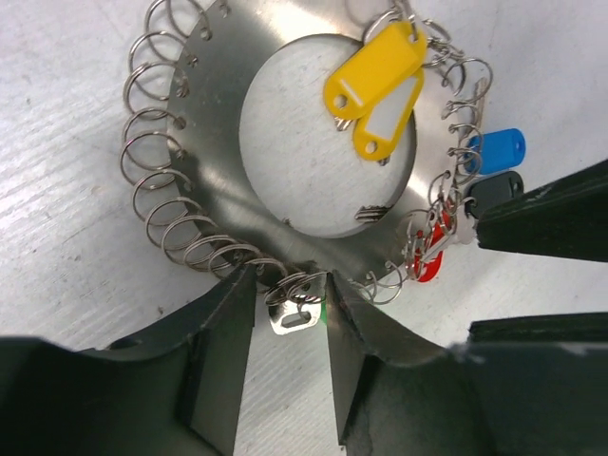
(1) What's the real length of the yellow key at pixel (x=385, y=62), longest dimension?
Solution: 50 millimetres
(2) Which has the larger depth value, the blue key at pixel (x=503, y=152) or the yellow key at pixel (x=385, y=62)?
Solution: the blue key
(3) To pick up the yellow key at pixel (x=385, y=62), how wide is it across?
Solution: 21 millimetres
